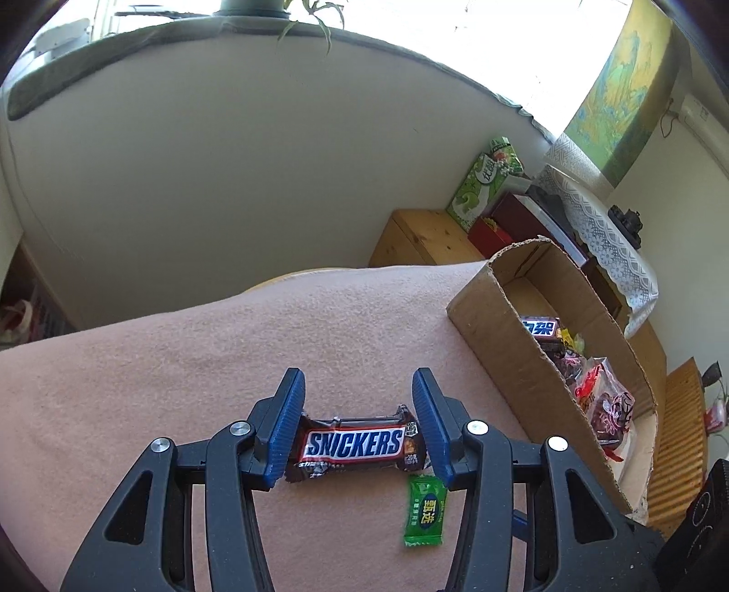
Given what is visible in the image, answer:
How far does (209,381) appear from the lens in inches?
5.49

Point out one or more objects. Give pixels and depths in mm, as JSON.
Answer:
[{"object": "pink cloth", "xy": [182, 364], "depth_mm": 138}]

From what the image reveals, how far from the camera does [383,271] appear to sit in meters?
0.24

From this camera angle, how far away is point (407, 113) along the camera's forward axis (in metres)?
0.50

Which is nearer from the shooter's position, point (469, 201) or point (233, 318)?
point (233, 318)

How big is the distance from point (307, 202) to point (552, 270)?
0.52 meters

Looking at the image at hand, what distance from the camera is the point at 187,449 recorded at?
0.221 ft

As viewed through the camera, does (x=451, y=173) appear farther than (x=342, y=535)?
Yes

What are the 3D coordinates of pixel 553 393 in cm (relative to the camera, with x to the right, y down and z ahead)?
(12.5, 5.8, 14.2)

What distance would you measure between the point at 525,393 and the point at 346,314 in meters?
0.14

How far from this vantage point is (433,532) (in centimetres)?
11.8

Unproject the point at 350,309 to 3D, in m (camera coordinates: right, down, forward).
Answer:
(-0.007, 0.005, 0.197)

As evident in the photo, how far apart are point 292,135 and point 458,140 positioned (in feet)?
1.45

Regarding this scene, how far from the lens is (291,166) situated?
0.51 metres

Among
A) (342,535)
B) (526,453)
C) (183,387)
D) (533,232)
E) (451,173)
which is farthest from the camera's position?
(451,173)

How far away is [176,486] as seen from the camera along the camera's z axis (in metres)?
0.05

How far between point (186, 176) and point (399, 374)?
19.36 inches

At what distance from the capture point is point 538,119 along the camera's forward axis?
0.62m
